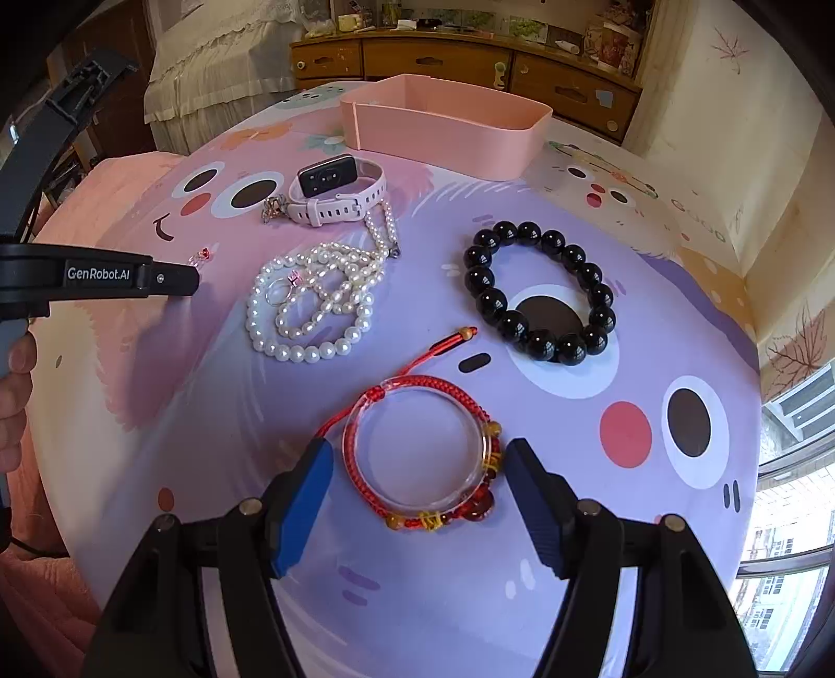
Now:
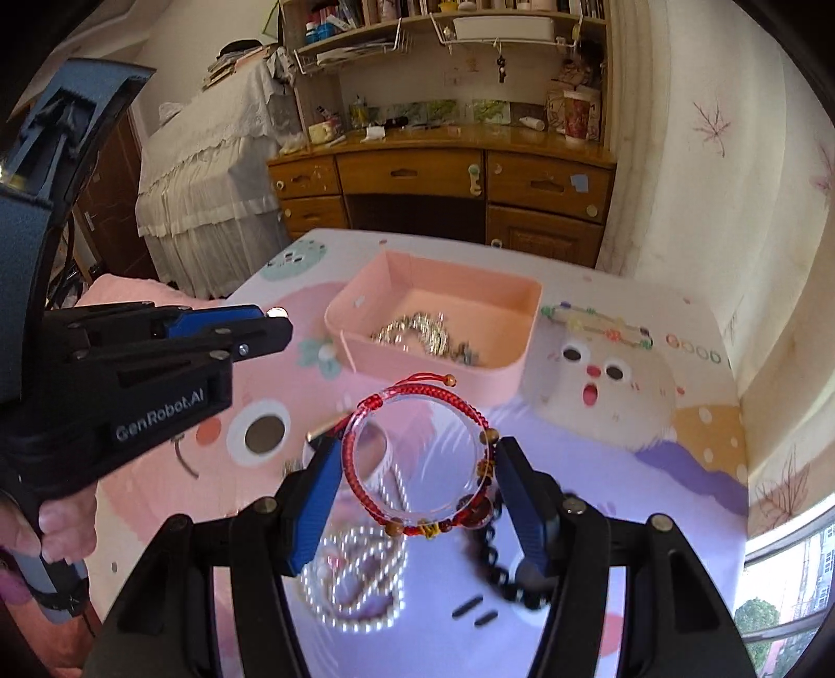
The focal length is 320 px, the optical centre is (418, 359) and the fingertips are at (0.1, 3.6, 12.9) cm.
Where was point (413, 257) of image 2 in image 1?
[432, 80]
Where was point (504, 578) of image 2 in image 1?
[501, 305]
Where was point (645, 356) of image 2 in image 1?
[650, 200]
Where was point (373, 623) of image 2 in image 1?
[323, 349]
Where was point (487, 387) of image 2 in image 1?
[490, 154]
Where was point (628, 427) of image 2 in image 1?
[632, 234]
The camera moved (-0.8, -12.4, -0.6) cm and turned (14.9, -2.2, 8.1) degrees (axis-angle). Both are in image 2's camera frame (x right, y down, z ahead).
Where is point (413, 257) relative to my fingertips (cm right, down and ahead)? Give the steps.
Match in image 1: (432, 80)
Lens distortion: too large to triangulate
Estimated depth: about 32.7 cm
Right of the camera: about -0.5 cm
Down from the camera: about -10.8 cm
From the fingertips = (right, down, depth) - fingertips = (-0.5, -10.8, 32.7) - (0.1, 3.6, 12.9) = (-0.6, -14.4, 19.8) cm
Between the fingers? no
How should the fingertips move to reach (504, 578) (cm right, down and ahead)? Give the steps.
Match in image 1: (501, 305)
Lens distortion: too large to triangulate
Estimated depth: about 15.2 cm
Right of the camera: about 5.1 cm
Down from the camera: about 13.0 cm
From the fingertips = (right, down, depth) - fingertips = (5.1, 13.0, 15.2) - (0.1, 3.6, 12.9) = (5.0, 9.4, 2.3) cm
Between the fingers? no
